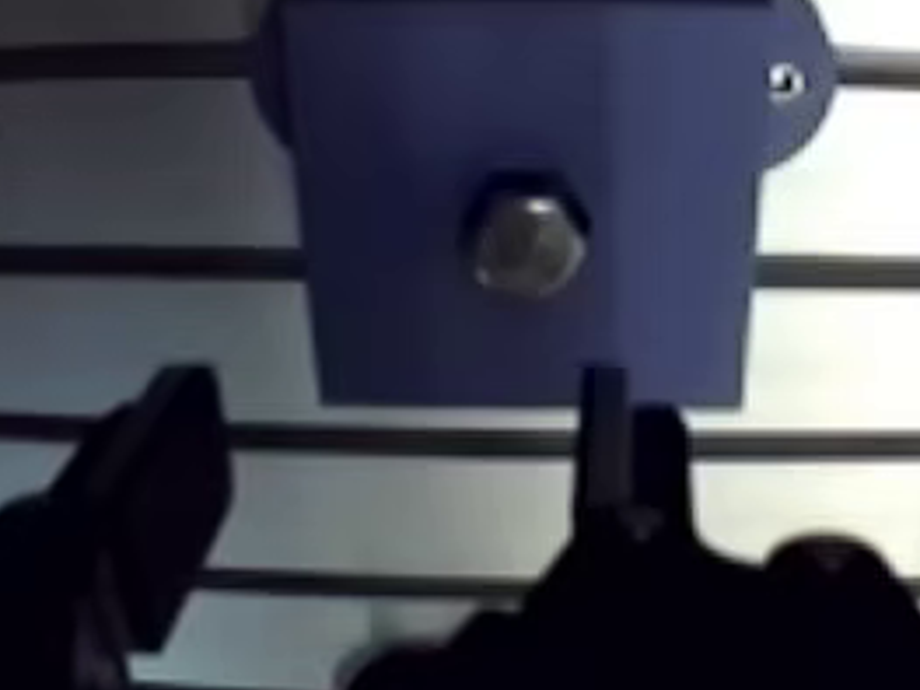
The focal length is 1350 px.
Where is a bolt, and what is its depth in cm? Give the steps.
Position in the image: (522, 222)
Endpoints: (470, 243), (585, 243)
Apparent size = 585 - 470 = 115 px
True size: about 1.8 cm
Distance = focal length * true size / apparent size = 1350 * 1.8 / 115 = 21.1 cm
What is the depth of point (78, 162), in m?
0.282
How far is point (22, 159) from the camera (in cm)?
28.1
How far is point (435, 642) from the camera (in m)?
0.359
